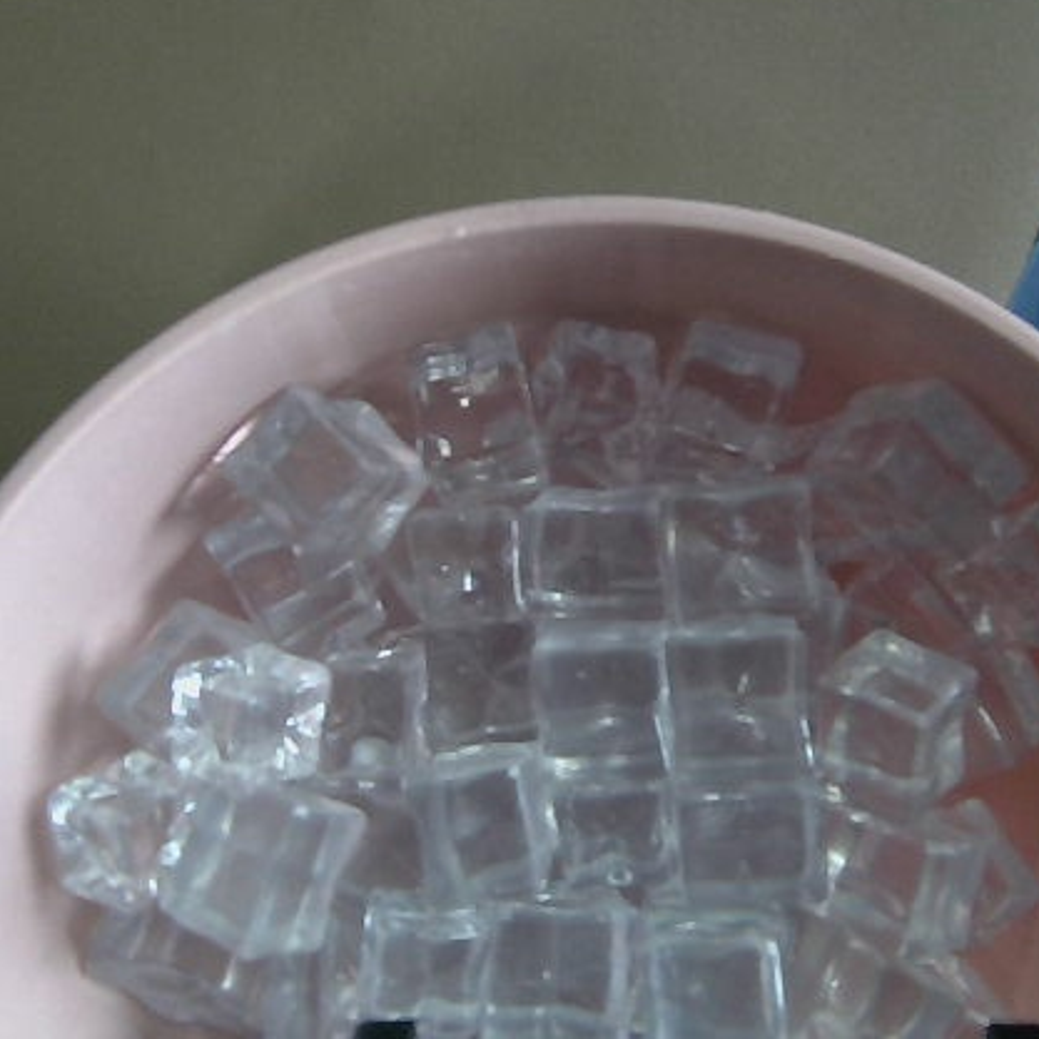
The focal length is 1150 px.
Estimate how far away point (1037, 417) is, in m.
0.169
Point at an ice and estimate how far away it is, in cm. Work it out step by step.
Position in the image: (472, 384)
Edge pixels: (456, 339), (491, 498)
Span in the image = √((491 − 456)² + (498 − 339)²) = 163 px
Actual span ≈ 2.8 cm
Depth = focal length × actual span ÷ span in the image = 1150 × 2.8 ÷ 163 = 19.8 cm
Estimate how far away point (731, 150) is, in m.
0.250
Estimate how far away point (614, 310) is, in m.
0.193
